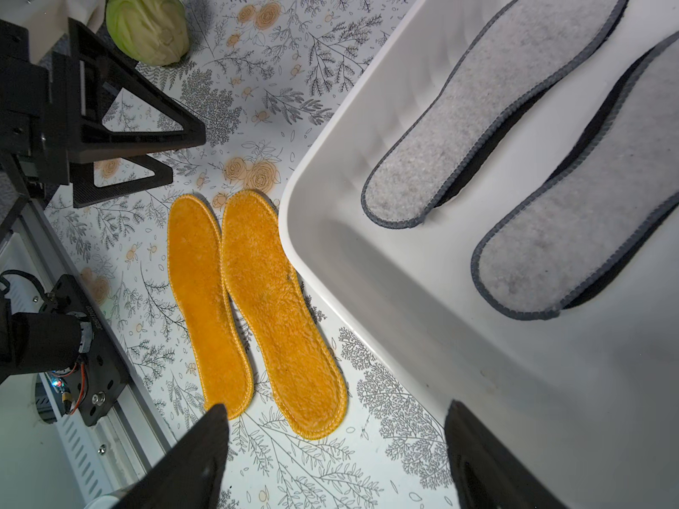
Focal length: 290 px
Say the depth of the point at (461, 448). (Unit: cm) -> about 8.7 centimetres
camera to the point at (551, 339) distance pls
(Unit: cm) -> about 19.6 centimetres
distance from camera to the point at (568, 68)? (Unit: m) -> about 0.212 metres
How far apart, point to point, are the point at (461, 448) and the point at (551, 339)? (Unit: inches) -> about 6.0 inches
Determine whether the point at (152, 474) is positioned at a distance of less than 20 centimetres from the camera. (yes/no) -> yes
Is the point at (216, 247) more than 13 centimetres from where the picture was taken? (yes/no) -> yes
